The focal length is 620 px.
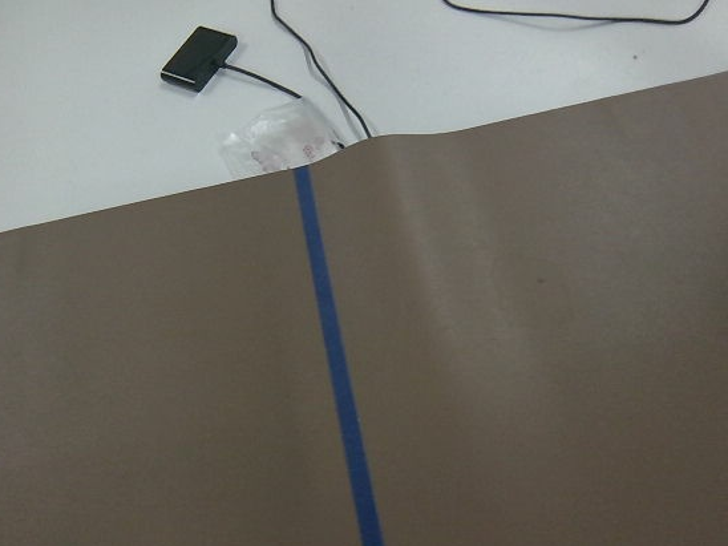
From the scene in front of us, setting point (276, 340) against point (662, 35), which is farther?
point (662, 35)

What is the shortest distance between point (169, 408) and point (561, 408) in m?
0.209

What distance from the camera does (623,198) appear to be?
0.366m

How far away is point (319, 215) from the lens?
1.263 ft

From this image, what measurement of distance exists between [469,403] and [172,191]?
34.3 centimetres

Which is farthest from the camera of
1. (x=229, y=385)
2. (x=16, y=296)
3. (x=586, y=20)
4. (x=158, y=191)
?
(x=586, y=20)

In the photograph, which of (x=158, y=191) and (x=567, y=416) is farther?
(x=158, y=191)

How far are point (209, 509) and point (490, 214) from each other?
0.748 ft

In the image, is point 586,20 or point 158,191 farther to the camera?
point 586,20

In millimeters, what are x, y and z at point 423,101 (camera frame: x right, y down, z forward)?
(53, -154, 559)

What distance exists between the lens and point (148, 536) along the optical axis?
30.6 centimetres

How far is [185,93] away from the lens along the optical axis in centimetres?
59.6

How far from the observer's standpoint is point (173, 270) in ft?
1.244

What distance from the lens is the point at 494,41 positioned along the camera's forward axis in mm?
585

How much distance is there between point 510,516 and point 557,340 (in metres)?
0.094

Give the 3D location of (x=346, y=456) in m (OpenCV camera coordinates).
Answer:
(-0.009, 0.094, 0.313)

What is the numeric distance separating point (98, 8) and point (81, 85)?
4.63 inches

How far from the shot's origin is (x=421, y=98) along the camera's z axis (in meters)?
0.561

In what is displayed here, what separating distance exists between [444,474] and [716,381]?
0.470ft

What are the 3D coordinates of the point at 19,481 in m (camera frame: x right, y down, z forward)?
(-0.188, 0.114, 0.327)

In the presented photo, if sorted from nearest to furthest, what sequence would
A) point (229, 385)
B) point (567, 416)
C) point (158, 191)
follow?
1. point (567, 416)
2. point (229, 385)
3. point (158, 191)

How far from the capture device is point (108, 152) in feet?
1.874

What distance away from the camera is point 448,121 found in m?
0.544
